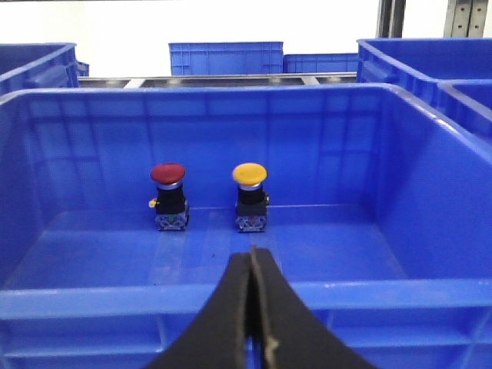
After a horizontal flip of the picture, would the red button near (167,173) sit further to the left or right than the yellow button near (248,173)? right
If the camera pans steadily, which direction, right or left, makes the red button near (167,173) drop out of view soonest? right
